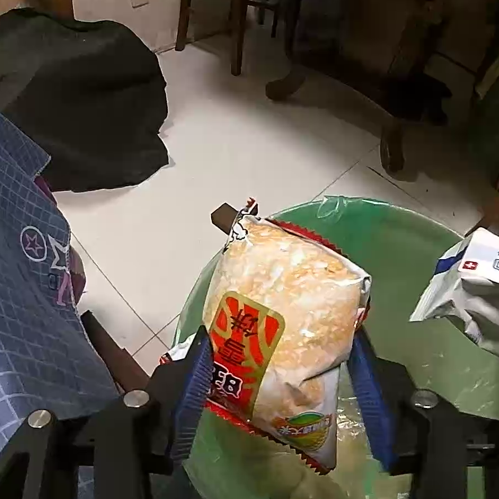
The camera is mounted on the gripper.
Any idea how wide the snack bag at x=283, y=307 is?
46 mm

